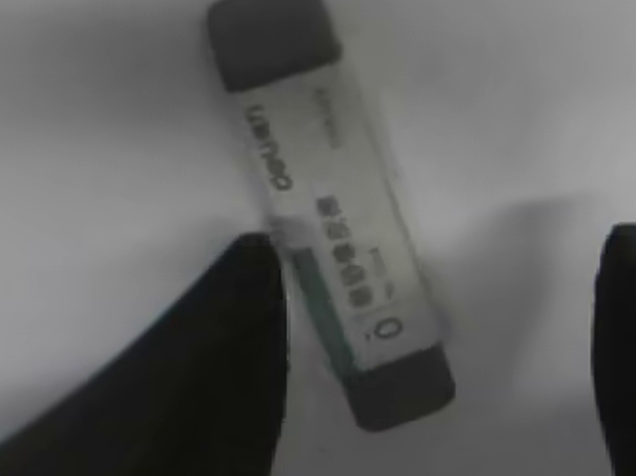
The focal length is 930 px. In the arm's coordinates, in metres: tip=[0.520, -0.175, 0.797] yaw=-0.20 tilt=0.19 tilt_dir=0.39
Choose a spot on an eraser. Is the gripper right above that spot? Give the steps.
Eraser: at (333, 200)
Going straight down, the gripper lands at: (442, 294)
Offset right in the image ≈ -0.014 m
Offset up in the image ≈ 0.015 m
Image right, in the arm's axes = (cos(yaw), sin(yaw)) = (cos(-0.20), sin(-0.20)) = (0.980, -0.199)
Image up, in the arm's axes = (-sin(yaw), cos(yaw)) = (0.199, 0.980)
Move = offset right * image right + offset up * image up = -0.014 * (0.980, -0.199) + 0.015 * (0.199, 0.980) = (-0.011, 0.017) m
Goal = tip + move = (0.520, -0.175) + (-0.011, 0.017) = (0.509, -0.158) m
Length of the move = sqrt((-0.011)^2 + 0.017^2) = 0.02025 m
Lined up (within 0.02 m)? 0.02025 >= 0.02, so no
